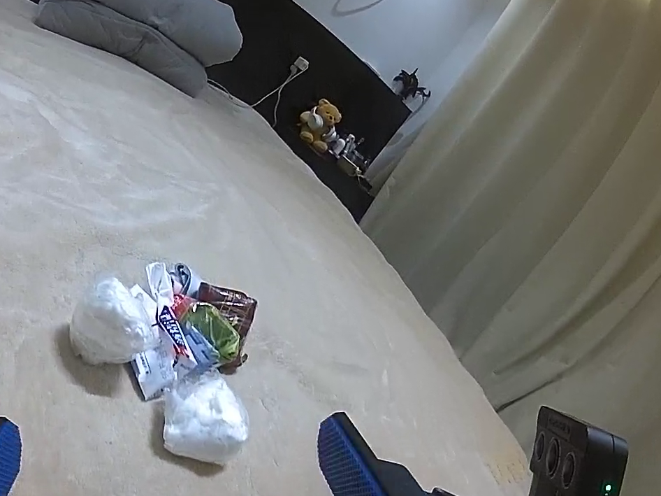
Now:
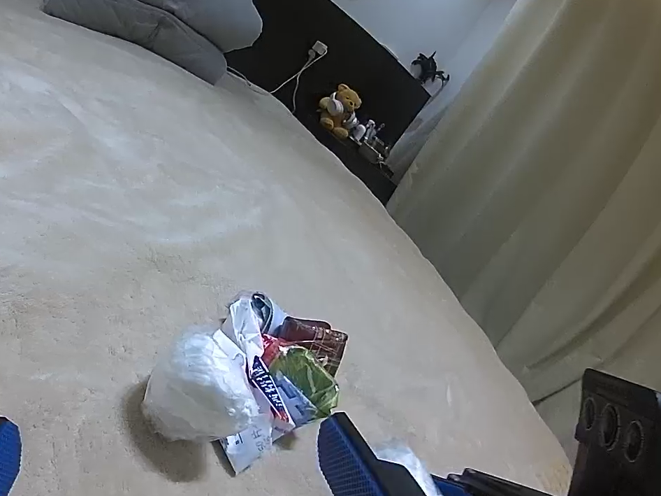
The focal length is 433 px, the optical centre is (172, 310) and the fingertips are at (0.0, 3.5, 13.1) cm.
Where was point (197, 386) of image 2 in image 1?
[103, 310]
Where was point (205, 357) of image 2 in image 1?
[110, 291]
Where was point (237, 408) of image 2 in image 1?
[131, 328]
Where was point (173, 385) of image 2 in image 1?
[87, 311]
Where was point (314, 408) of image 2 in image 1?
[217, 353]
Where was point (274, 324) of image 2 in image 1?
[191, 288]
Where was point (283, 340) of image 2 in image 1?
[196, 300]
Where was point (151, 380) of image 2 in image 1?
[75, 312]
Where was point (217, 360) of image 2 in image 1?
[119, 293]
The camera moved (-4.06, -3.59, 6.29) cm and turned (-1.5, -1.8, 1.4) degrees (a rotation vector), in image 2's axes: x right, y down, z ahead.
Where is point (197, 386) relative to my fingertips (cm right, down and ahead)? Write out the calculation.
Same point in image 1: (103, 310)
Lens distortion: small
With the camera's turn undone = (103, 310) rotated by (1.5, 1.8, -1.4) degrees = (117, 300)
Disparity in y = 300 - 386 = -86 px
Pixels from centre = 300 - 310 = -10 px
Depth = (focal length × move down - pixels from centre × move ahead) / disparity = (433 × (-3.59) - (-10) × 6.29) / (-86) = (-1554.47 - (-62.9)) / (-86) = -1491.57 / (-86) = 17.3 cm
Right of the camera = (x - centre x) × depth / focal length = (197 - 172) × 17.3 / 433 = 1.0 cm
Down from the camera = (y - centre y) × depth / focal length = (386 - 310) × 17.3 / 433 = 3.0 cm
Offset = (right, down, depth) - fingertips = (1.0, 3.0, 17.3) - (0.0, 3.5, 13.1) = (1.0, -0.5, 4.2) cm
Between the fingers? no
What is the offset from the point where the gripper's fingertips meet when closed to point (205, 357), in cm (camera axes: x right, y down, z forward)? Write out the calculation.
Same point in image 1: (110, 291)
Lens distortion: small
With the camera's turn undone = (110, 291) rotated by (1.5, 1.8, -1.4) degrees = (123, 281)
Disparity in x = 123 - 205 = -82 px
Pixels from centre = 123 - 172 = -49 px
Depth = (focal length × move right - pixels from centre × move ahead) / disparity = (433 × (-4.06) - (-49) × 6.29) / (-82) = (-1757.98 - (-308.21)) / (-82) = -1449.77 / (-82) = 17.7 cm
Right of the camera = (x - centre x) × depth / focal length = (205 - 172) × 17.7 / 433 = 1.3 cm
Down from the camera = (y - centre y) × depth / focal length = (357 - 310) × 17.7 / 433 = 1.9 cm
Offset = (right, down, depth) - fingertips = (1.3, 1.9, 17.7) - (0.0, 3.5, 13.1) = (1.3, -1.6, 4.6) cm
Between the fingers? no
